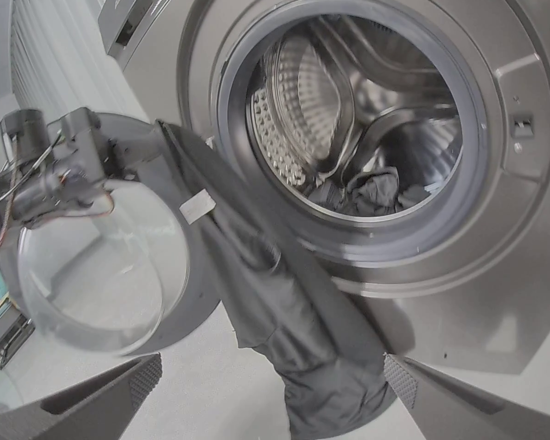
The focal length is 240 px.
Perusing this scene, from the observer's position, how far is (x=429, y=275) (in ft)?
0.921

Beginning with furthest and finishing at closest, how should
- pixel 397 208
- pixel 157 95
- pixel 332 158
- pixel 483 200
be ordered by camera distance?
pixel 332 158, pixel 397 208, pixel 157 95, pixel 483 200

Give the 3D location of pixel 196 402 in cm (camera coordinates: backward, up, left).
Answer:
(-46.8, -44.2, 18.9)

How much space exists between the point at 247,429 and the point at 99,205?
49.0 cm

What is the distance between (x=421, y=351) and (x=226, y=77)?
52.9 cm

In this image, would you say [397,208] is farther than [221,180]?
Yes

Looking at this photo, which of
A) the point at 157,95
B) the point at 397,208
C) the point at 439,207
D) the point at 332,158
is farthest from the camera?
the point at 332,158

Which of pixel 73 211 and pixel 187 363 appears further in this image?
pixel 187 363

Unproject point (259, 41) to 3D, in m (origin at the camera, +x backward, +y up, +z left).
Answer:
(-0.219, 0.187, 0.015)

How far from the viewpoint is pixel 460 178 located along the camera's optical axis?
0.194m

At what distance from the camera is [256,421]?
15.41 inches

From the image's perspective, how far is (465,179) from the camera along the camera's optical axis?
7.55 inches

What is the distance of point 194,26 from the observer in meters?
0.239

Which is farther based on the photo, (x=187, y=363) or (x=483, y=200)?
(x=187, y=363)

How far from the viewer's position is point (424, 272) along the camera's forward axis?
28.3 cm

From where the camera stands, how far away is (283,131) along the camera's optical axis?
580mm

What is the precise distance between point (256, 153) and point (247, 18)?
208 mm

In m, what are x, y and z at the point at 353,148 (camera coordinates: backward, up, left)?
(-0.540, 0.168, -0.184)

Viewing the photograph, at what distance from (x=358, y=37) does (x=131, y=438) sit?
3.439ft

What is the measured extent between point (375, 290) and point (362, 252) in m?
0.071

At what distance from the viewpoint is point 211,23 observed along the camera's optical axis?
232 millimetres

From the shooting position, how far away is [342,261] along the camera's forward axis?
1.156ft

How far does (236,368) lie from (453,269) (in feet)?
1.707
